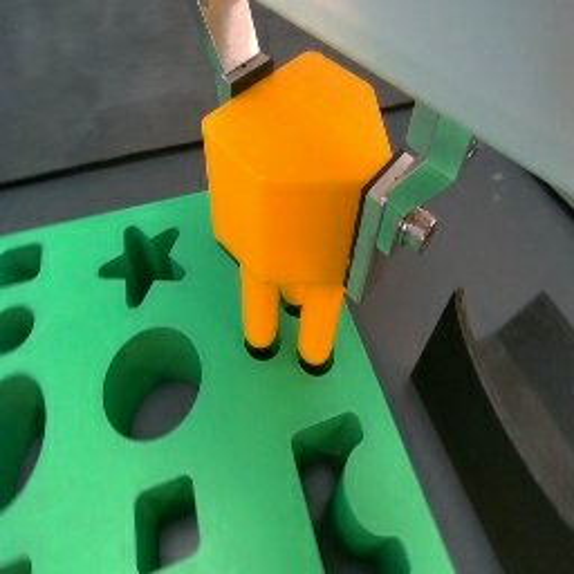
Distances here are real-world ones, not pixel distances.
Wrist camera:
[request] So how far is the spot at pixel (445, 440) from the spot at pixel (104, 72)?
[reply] 38.2 cm
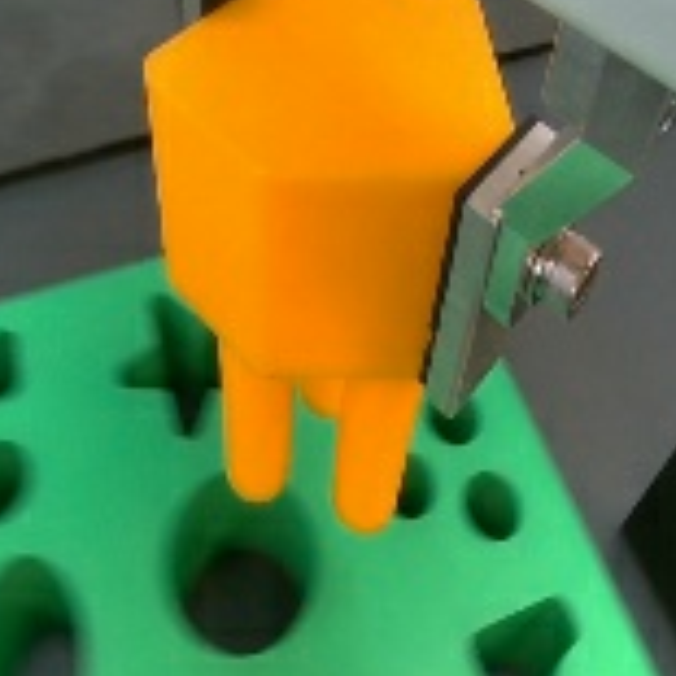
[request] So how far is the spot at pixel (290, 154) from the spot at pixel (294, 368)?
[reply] 3.5 cm
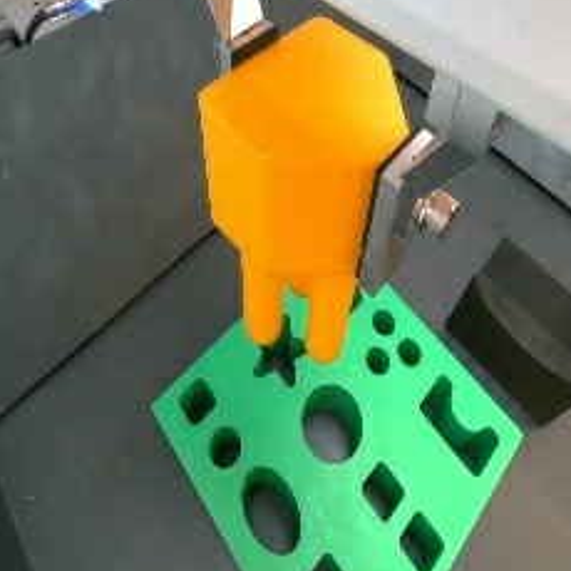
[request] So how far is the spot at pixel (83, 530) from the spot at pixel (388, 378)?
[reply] 28.9 cm
